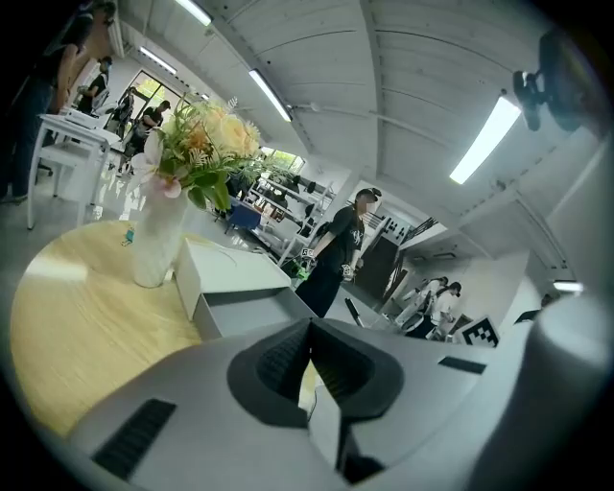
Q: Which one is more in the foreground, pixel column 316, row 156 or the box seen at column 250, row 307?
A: box seen at column 250, row 307
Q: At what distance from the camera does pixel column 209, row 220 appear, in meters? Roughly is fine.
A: 2.6
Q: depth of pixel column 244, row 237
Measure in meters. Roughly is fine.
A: 3.0
